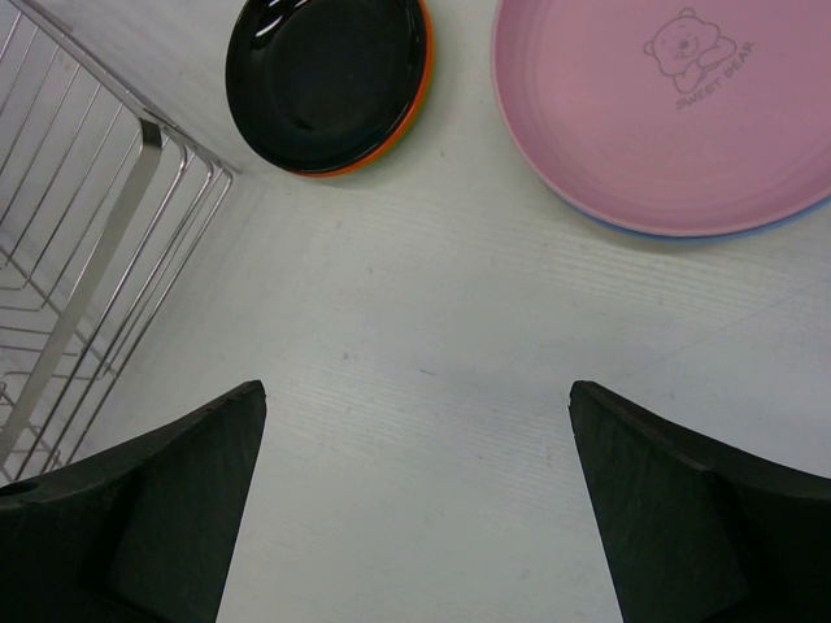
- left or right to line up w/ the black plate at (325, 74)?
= left
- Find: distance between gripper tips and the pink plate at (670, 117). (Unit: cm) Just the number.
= 23.1
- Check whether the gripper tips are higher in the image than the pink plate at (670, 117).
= no
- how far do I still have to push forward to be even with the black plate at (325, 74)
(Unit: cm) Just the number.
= 27.8
